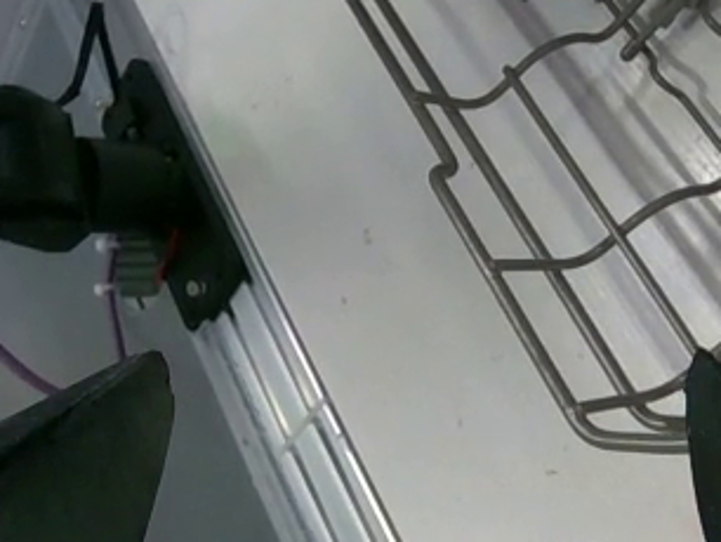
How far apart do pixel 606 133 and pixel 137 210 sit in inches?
13.18

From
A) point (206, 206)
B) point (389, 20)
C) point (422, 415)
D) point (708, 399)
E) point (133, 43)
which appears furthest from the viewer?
point (133, 43)

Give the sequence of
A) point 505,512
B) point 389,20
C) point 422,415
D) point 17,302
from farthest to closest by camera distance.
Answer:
1. point 17,302
2. point 422,415
3. point 505,512
4. point 389,20

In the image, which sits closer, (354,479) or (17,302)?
(354,479)

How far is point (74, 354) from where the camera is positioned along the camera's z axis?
30.75 inches

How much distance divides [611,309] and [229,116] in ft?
1.02

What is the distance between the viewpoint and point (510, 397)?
1.417 feet

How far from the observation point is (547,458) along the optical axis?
415 mm

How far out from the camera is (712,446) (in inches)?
5.00

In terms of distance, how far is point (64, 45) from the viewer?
785mm

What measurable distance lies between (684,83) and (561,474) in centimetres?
17.8

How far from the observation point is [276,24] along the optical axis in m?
0.57

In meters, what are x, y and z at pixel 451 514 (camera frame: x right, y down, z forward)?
(0.046, 0.122, 0.462)

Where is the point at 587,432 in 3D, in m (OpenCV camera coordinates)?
(0.070, 0.049, 0.279)

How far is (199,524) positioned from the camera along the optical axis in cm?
63.8

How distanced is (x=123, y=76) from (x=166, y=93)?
0.175 feet

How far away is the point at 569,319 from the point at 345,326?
6.00 inches

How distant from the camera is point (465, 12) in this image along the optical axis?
1.473ft

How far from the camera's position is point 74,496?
11.7 centimetres

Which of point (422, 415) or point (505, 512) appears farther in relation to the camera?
point (422, 415)

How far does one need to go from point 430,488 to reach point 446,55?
0.22 meters

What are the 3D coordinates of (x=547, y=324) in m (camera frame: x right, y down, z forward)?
(0.085, 0.024, 0.415)

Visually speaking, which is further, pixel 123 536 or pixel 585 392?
pixel 585 392
